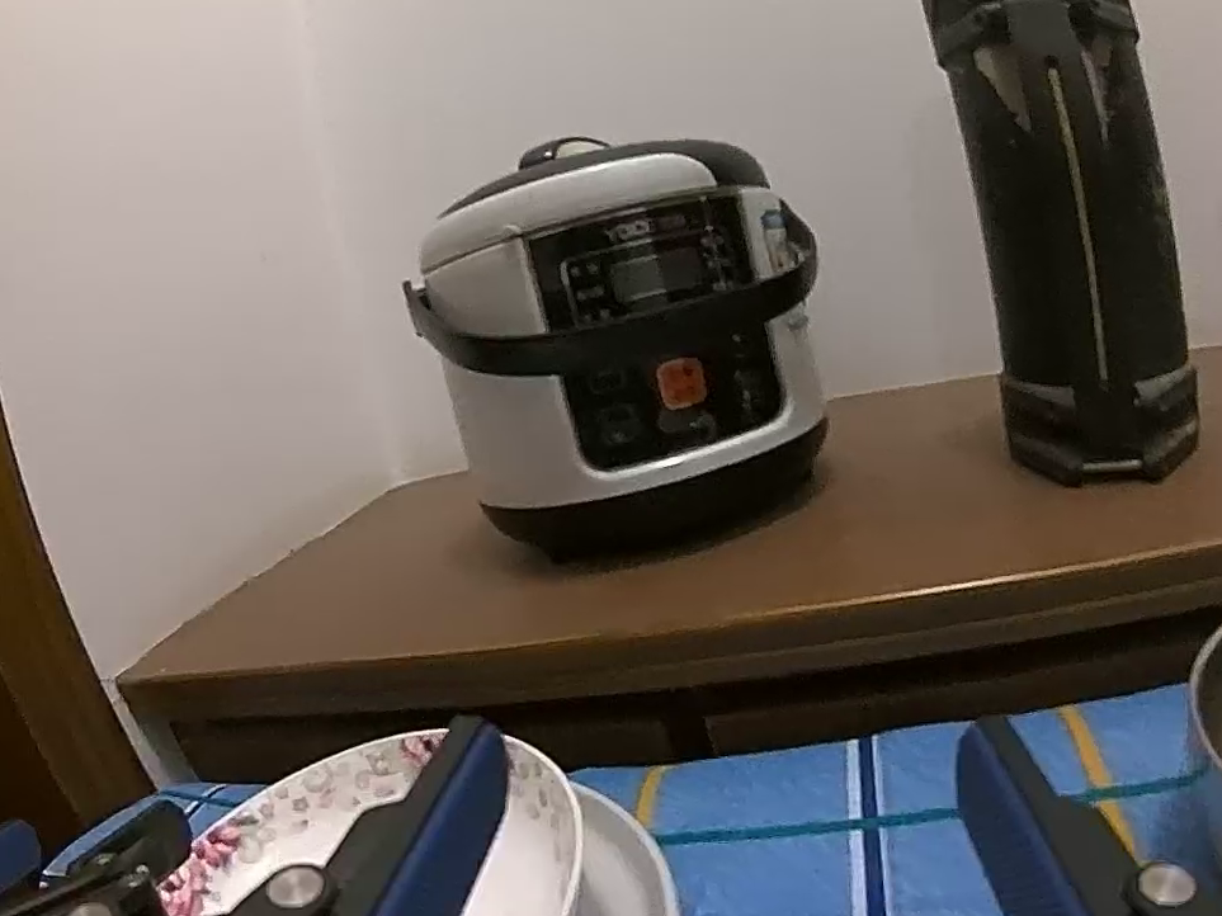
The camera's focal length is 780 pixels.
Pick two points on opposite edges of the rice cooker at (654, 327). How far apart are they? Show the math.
Real size: about 20.5 cm
Edge pixels: (450, 405), (817, 266)
Size in the image = sqrt((817 - 450)^2 + (405 - 266)^2) = 392 px
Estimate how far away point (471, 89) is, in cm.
61.2
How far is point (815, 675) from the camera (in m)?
0.315
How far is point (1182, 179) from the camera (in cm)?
55.7
